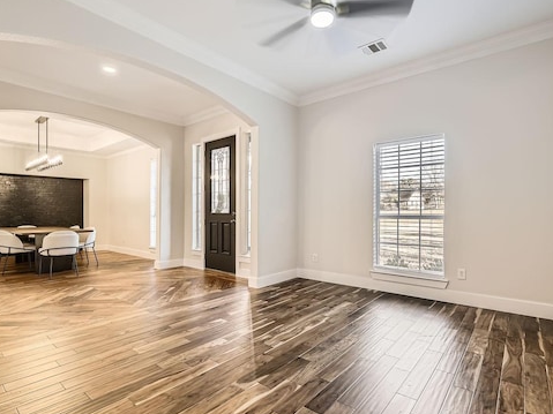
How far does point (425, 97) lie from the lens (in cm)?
386

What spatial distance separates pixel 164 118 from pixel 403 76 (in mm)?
4534

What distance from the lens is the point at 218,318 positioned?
3206 mm

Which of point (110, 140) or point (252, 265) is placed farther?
point (110, 140)

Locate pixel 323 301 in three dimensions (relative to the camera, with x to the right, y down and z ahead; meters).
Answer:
(0.60, 1.19, 3.74)

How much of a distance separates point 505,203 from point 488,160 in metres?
0.51

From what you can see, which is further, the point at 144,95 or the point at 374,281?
the point at 144,95

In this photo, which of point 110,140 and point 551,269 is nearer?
point 551,269

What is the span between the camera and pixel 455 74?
3.64 metres

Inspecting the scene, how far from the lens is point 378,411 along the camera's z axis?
1.66 m

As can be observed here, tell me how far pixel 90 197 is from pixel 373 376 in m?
9.78

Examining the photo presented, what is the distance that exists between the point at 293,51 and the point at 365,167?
1847 mm

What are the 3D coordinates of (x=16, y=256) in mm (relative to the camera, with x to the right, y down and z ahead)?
(-5798, 1117, 6981)

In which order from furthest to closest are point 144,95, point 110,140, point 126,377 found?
point 110,140
point 144,95
point 126,377

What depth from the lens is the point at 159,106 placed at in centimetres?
576

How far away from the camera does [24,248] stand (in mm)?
5863

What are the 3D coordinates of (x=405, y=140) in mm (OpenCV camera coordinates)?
(1742, -896, 4009)

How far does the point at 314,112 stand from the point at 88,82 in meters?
3.49

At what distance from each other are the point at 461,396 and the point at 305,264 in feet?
11.0

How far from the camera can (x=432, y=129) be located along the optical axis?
12.4 feet

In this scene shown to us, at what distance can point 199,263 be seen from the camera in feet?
20.6

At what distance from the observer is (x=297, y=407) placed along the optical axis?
1.70 meters

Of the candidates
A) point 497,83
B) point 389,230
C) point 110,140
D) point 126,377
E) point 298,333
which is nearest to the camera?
point 126,377
